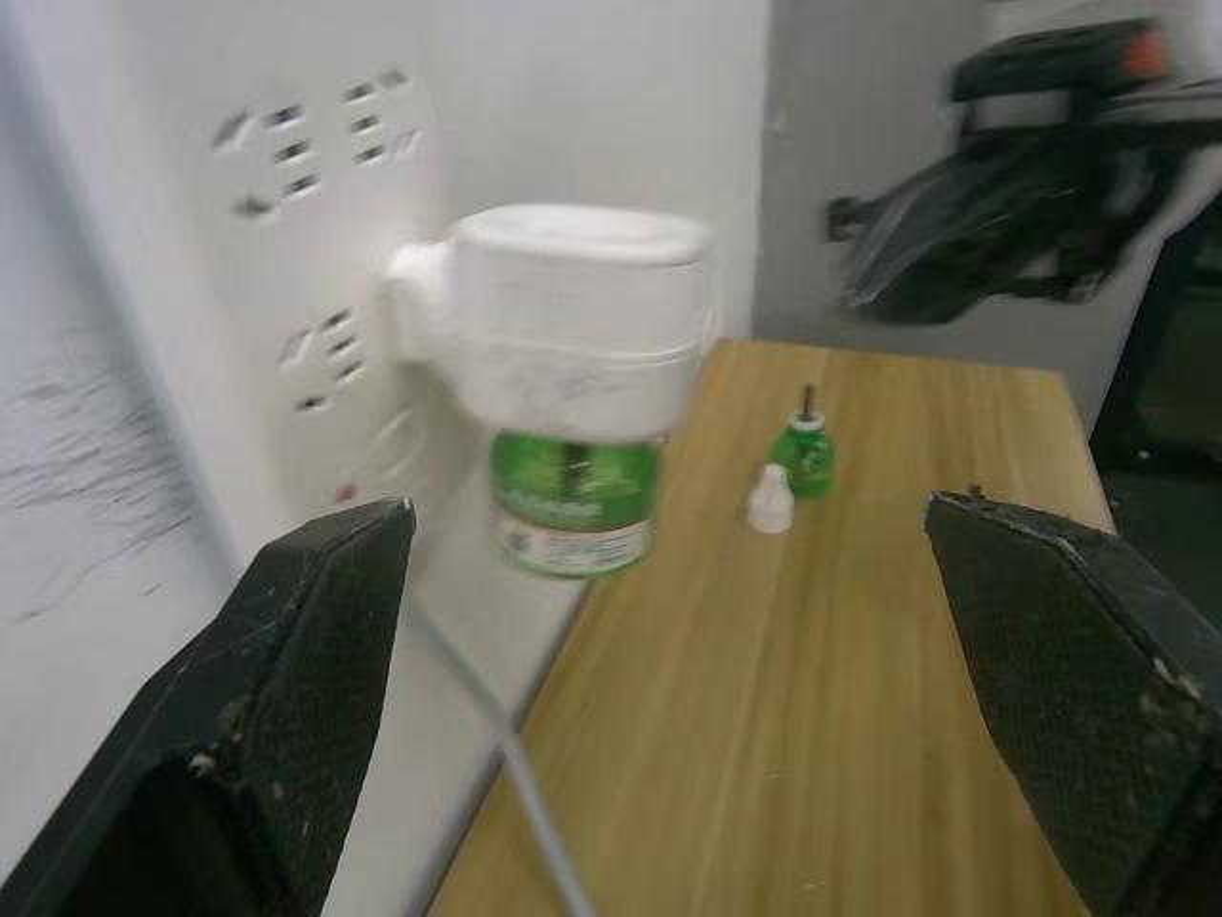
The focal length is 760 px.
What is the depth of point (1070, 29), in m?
0.189
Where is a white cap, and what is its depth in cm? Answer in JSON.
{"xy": [770, 503], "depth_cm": 46.0}
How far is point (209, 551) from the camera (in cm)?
18.3
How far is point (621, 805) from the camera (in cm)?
32.4
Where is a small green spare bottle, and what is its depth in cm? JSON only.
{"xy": [804, 455], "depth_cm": 48.3}
